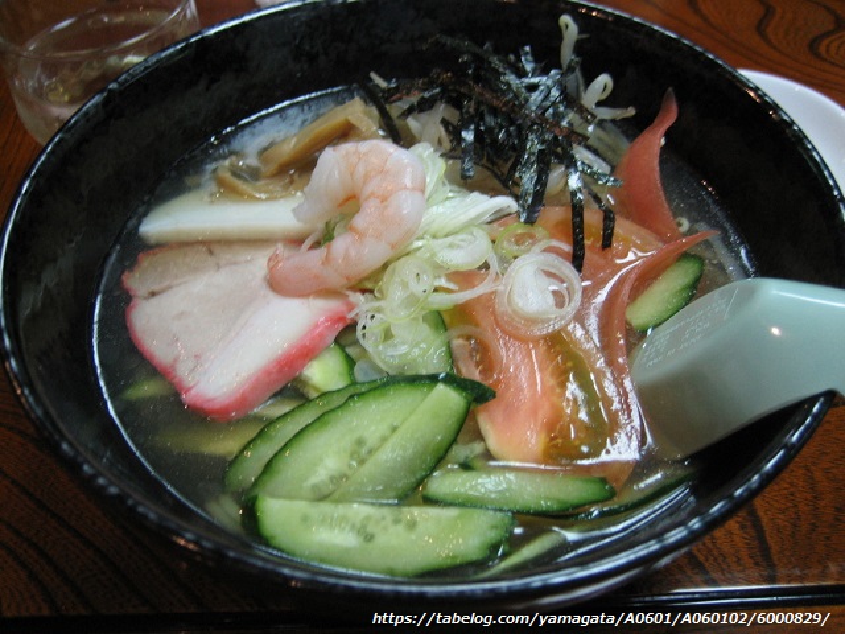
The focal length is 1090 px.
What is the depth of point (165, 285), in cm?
29.7
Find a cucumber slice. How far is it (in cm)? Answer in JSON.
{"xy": [380, 535], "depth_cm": 23.7}
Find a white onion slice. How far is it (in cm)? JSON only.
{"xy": [538, 295], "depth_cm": 27.7}
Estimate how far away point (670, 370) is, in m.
0.255
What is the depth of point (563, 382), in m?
0.267
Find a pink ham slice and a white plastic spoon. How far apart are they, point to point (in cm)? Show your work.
Pink ham slice: pixel (223, 324), depth ~ 28.5 cm
White plastic spoon: pixel (737, 359), depth ~ 24.2 cm
Offset in the image plane ~ 12.2 cm
Depth offset = 28.5 - 24.2 = 4.3 cm
Distance = sqrt(offset in the image plane**2 + depth offset**2) = sqrt(12.2**2 + 4.3**2) = 12.9 cm
